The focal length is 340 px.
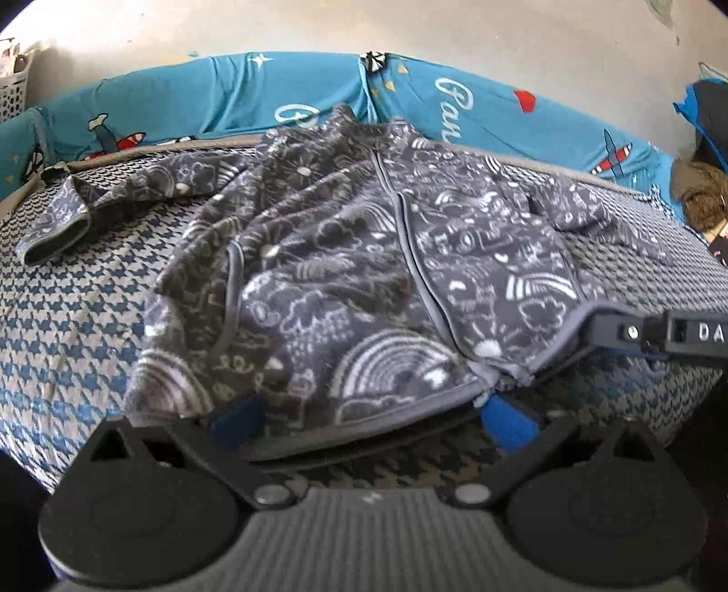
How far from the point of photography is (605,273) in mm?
322

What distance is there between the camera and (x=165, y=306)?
165 millimetres

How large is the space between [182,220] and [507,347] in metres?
0.319

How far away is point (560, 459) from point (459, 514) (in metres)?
0.041

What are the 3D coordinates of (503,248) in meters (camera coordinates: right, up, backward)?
(0.117, 0.057, -0.282)

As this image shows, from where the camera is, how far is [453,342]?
0.193 meters

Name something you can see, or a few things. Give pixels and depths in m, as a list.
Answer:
- zipped fleece jacket [345, 273]: 0.229 m

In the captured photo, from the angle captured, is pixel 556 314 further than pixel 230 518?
Yes

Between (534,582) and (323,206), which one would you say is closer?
(534,582)

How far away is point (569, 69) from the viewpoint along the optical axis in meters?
0.585

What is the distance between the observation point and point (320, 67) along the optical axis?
47.5 centimetres

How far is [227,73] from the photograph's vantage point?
0.442 m

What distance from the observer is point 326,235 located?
0.256 m

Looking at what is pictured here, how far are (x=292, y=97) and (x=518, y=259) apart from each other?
0.473 metres

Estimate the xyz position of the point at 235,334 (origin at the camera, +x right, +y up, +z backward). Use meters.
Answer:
(-0.076, -0.012, -0.179)

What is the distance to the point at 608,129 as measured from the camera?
606 millimetres

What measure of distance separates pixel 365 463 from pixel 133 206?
0.344 m

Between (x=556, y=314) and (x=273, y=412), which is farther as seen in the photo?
(x=556, y=314)
